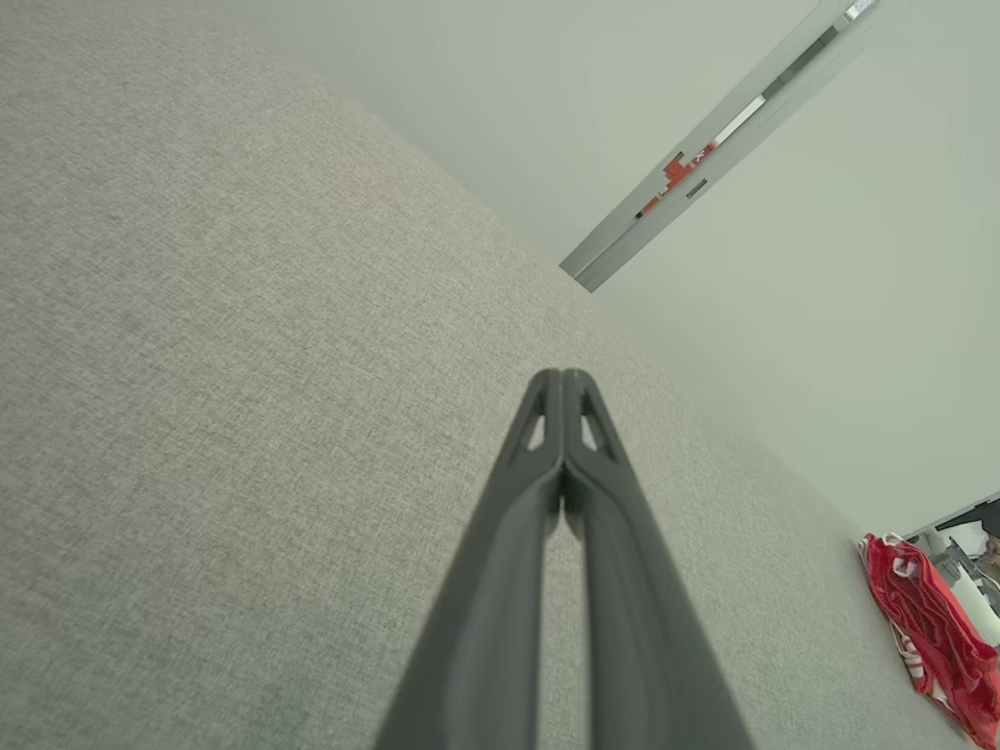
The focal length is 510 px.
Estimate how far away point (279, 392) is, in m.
0.209
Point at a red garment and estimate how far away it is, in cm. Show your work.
Pixel: (951, 659)
Opposite edges: (905, 661), (966, 616)
Size in the image = sqrt((966 - 905)^2 + (661 - 616)^2) = 76 px
Real size ≈ 7.3 cm
Distance from the camera = focal length * real size / size in the image = 510 * 7.3 / 76 = 49.0 cm
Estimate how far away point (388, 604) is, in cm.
19.1
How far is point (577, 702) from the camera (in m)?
0.218
